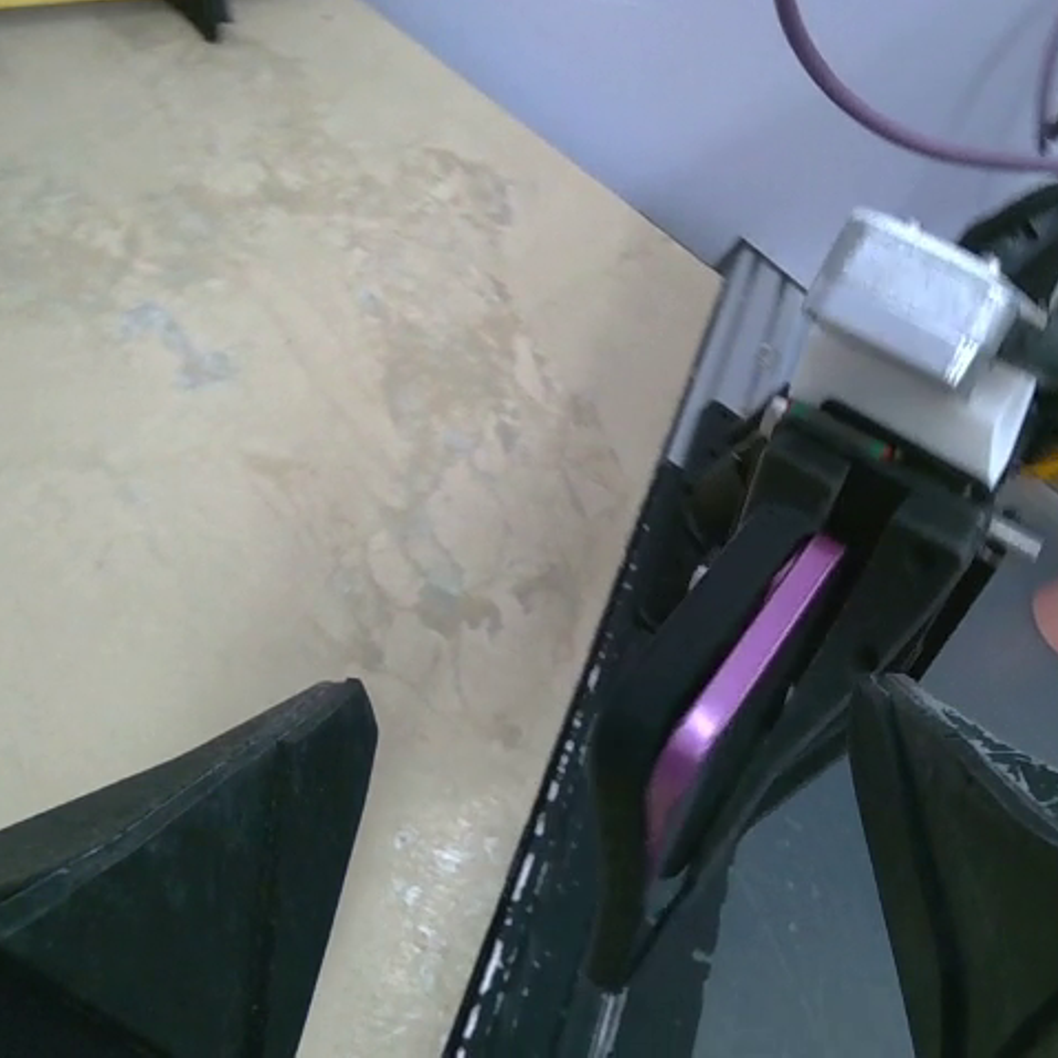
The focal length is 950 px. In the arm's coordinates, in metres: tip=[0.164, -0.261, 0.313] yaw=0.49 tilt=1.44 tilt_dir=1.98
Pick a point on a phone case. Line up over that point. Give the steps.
Phone case: pixel (741, 672)
Where the gripper would land: (222, 971)
Offset right in the picture ≈ 0.028 m
Offset up in the picture ≈ 0.014 m
Picture right, in the arm's axes = (cos(yaw), sin(yaw)) = (cos(0.49), sin(0.49)) = (0.882, 0.471)
Picture up, in the arm's axes = (-sin(yaw), cos(yaw)) = (-0.471, 0.882)
Move = offset right × picture right + offset up × picture up = 0.028 × (0.882, 0.471) + 0.014 × (-0.471, 0.882) = (0.018, 0.026) m
Goal = tip + move = (0.164, -0.261) + (0.018, 0.026) = (0.182, -0.235) m
Distance to move = √(0.018² + 0.026²) = 0.032 m
Lined up before the move (within 0.02 m)? 0.032 ≥ 0.02, so no
